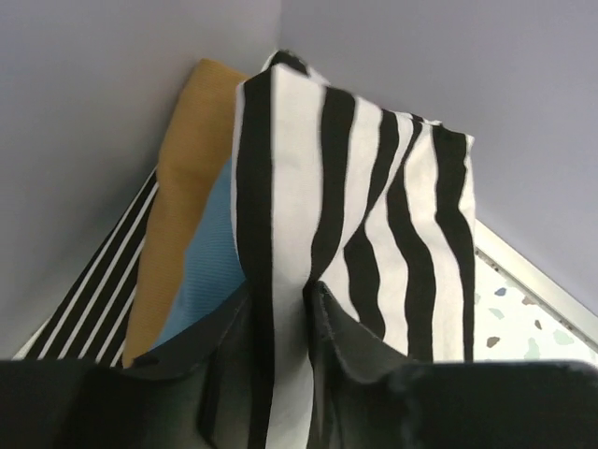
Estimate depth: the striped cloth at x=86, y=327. about 8.5 inches
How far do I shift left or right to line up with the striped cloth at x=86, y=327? left by 4.8 inches
